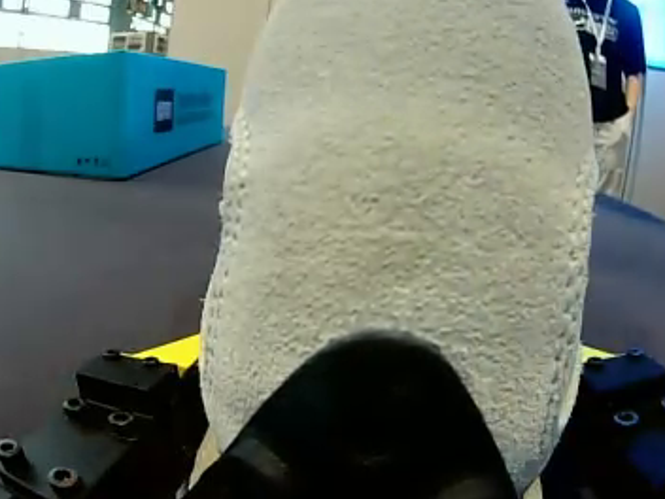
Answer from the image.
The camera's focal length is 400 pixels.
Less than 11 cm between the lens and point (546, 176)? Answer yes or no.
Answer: Yes
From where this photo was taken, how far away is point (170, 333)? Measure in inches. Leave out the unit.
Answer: 6.4
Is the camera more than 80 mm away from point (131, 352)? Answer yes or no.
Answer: Yes
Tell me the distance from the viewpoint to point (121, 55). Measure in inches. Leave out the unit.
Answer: 13.5
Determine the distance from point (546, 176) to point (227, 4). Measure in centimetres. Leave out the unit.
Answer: 273.7
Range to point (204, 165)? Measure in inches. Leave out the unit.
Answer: 19.7
